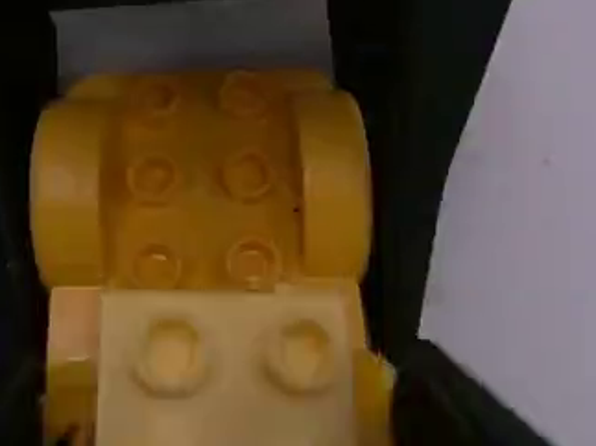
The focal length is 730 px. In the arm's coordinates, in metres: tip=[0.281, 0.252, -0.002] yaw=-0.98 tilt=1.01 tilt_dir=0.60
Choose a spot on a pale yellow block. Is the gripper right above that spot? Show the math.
Pale yellow block: pixel (242, 415)
Where the gripper would land: (223, 386)
Error right in the picture ≈ 0.002 m
Error up in the picture ≈ -0.005 m
Picture right, in the arm's axes = (cos(yaw), sin(yaw)) = (cos(-0.98), sin(-0.98)) = (0.557, -0.830)
Picture up, in the arm's axes = (-sin(yaw), cos(yaw)) = (0.830, 0.557)
Move = error right · picture right + error up · picture up = 0.002 · (0.557, -0.830) + (-0.005) · (0.830, 0.557) = (-0.003, -0.004) m
Goal = tip + move = (0.281, 0.252) + (-0.003, -0.004) = (0.278, 0.248) m
Length of the move = √((-0.003)² + (-0.004)²) = 0.005 m
Lined up (within 0.02 m)? 0.005 < 0.02, so yes
